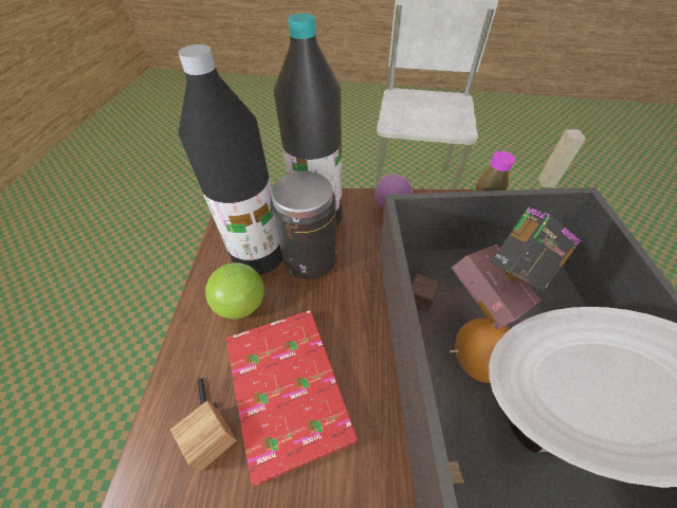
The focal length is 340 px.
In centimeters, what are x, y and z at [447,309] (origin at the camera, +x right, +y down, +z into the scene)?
(16.0, 8.1, 49.1)

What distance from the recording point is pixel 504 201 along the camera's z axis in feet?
1.57

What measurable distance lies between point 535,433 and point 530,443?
8.8cm

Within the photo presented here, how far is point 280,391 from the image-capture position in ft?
1.34

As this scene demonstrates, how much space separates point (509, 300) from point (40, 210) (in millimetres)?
2383

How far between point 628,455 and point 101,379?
1.55 m

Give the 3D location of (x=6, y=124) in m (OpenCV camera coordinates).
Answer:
(-1.920, -0.750, 1.947)

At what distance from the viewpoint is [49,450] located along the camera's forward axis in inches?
44.56

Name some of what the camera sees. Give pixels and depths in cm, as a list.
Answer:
- cube (424, 291): 46.9 cm
- book (287, 397): 40.4 cm
- bottle (229, 162): 37.2 cm

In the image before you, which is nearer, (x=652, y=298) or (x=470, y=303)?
(x=652, y=298)

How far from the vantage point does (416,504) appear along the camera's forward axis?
351 mm

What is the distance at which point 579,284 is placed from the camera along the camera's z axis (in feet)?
1.65

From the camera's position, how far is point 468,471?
367mm

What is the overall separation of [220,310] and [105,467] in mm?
1087

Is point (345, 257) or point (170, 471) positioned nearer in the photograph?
point (170, 471)

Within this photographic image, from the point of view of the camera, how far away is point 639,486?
35.7 centimetres

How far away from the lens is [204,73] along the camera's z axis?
1.068 feet
